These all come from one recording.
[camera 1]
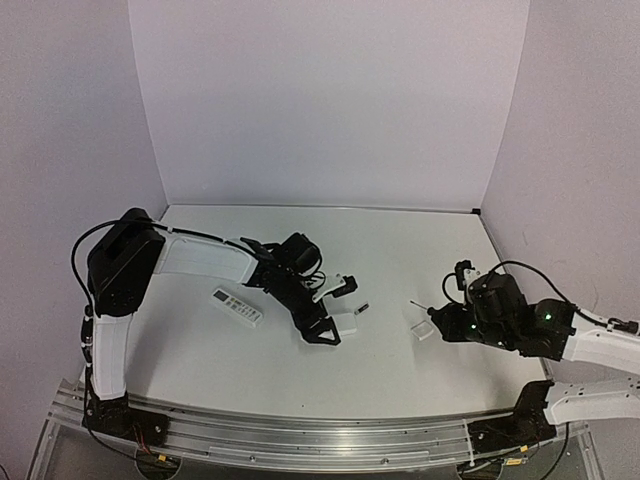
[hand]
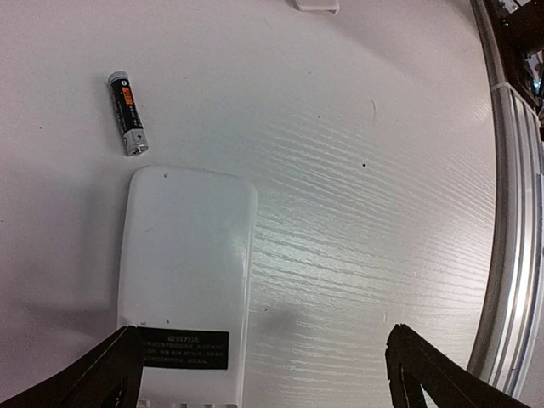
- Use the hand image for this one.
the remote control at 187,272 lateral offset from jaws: 29 millimetres to the left
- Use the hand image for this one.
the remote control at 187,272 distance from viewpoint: 107 millimetres
